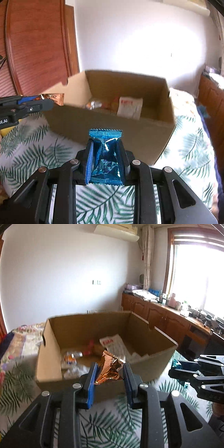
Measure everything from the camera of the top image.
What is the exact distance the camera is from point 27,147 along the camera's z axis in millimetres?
226

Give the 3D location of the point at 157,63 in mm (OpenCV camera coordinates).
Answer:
(829, -873, 1637)

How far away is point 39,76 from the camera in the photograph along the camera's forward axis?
78.5cm

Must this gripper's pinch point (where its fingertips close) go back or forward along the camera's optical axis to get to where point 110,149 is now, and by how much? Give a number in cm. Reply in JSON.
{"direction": "back", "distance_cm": 2.0}

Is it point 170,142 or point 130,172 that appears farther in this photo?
point 170,142

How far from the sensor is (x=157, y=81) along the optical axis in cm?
31.0

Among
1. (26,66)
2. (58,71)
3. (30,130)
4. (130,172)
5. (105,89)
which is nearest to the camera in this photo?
(130,172)

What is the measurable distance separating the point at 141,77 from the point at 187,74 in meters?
1.864

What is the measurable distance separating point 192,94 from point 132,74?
1.972 meters

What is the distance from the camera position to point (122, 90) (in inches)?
14.82

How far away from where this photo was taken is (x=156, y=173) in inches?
2.62

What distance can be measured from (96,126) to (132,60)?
190.9 cm

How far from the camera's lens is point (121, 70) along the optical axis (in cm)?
194.7

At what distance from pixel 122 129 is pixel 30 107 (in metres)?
0.139

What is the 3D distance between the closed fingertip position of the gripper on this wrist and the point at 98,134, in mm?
22

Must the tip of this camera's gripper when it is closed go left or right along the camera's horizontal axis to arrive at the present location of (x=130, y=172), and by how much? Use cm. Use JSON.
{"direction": "right", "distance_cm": 2.3}

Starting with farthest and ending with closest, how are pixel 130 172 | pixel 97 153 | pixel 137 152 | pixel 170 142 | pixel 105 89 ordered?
pixel 105 89 → pixel 170 142 → pixel 137 152 → pixel 97 153 → pixel 130 172

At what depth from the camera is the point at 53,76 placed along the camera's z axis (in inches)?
37.56

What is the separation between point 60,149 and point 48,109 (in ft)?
0.465

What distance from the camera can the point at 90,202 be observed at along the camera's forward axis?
0.138 m

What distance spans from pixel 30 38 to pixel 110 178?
3.600 feet

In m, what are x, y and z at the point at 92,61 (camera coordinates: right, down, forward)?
(-0.386, -1.056, 2.017)

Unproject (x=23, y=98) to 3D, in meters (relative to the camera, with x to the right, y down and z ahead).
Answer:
(-0.157, -0.026, 0.139)

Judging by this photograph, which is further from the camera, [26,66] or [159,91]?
[26,66]

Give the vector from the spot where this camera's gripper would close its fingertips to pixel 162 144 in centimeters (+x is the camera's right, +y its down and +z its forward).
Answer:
(8.9, 1.1, 2.2)

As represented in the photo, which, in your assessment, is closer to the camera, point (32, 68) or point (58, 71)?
point (32, 68)

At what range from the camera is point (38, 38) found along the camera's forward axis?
62.2cm
